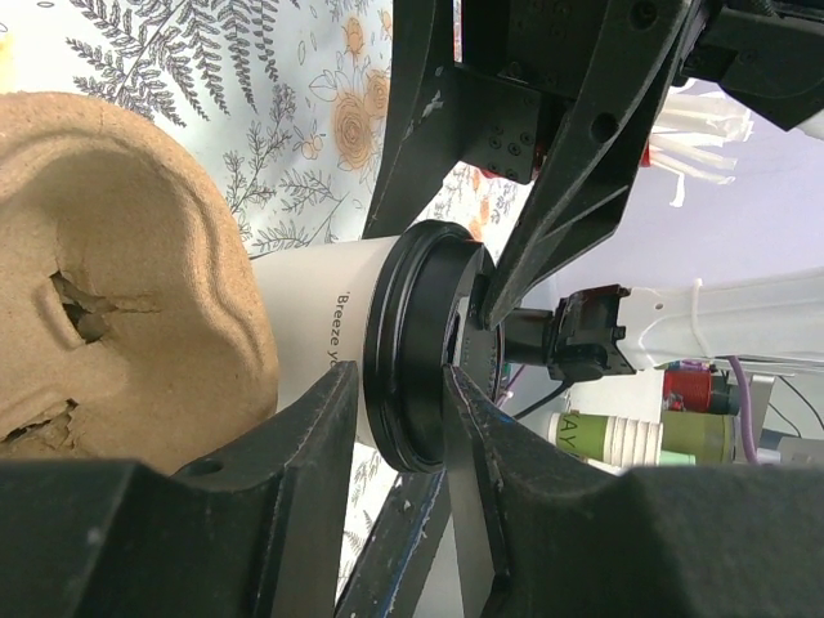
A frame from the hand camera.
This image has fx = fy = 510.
Q: Where's the brown pulp cup carrier at (x=138, y=353) relative to the claw, left or right?
(a) left (b) right
A: a
